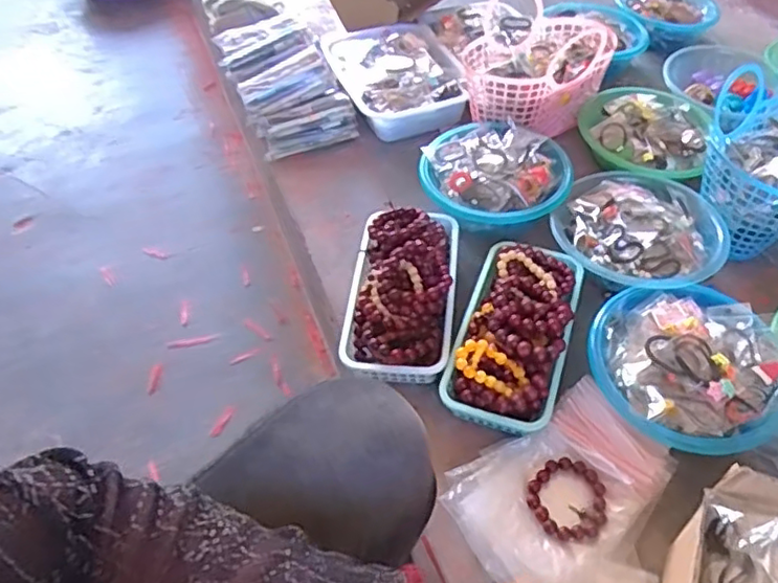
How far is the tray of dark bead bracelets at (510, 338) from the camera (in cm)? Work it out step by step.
Opposite edges: (547, 249), (487, 427)
Real span ≈ 22.6 cm
Apparent span = √((547 − 487)² + (427 − 249)²) = 188 px
Focal length ≈ 640 px
Distance = focal length × real span ÷ apparent span = 640 × 22.6 ÷ 188 = 76.9 cm
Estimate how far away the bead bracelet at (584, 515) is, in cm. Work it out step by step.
Opposite edges: (565, 456), (565, 543)
Real span ≈ 9.1 cm
Apparent span = 543 − 456 = 87 px
Distance = focal length × real span ÷ apparent span = 640 × 9.1 ÷ 87 = 66.9 cm
